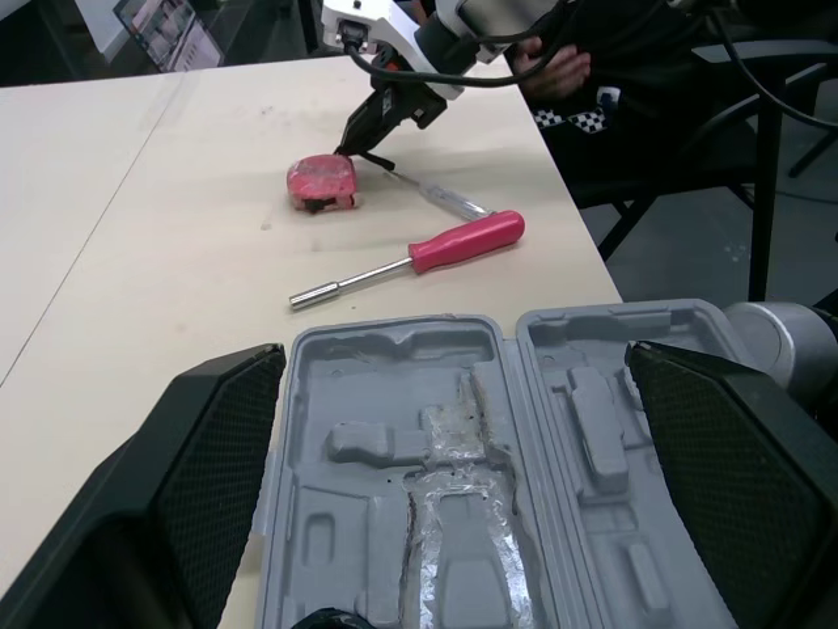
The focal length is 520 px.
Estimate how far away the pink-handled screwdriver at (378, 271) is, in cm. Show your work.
Physical size ≈ 17.2 cm
Edge pixels: (291, 303), (523, 221)
Size in pixels = √((523 - 291)² + (303 - 221)²) = 246 px
Distance = focal length × physical size / size in pixels = 520 × 17.2 / 246 = 36.4 cm
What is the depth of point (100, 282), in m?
0.389
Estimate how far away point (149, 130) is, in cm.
56.3
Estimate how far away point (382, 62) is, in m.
0.375
